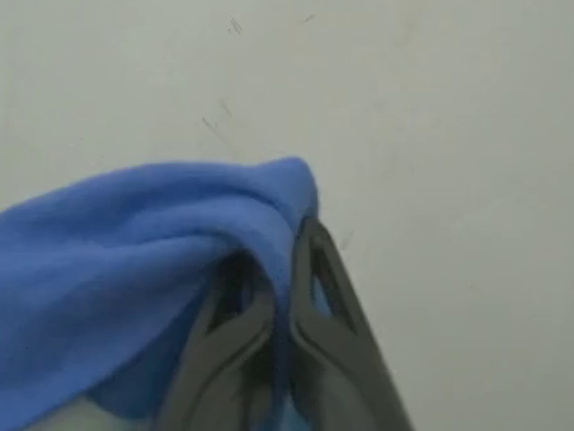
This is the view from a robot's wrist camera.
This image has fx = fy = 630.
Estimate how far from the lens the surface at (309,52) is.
52.0 centimetres, roughly.
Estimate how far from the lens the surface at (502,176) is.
47.5 centimetres, roughly.
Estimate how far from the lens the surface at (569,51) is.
43.4 centimetres, roughly.
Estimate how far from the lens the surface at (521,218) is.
47.6 centimetres, roughly.
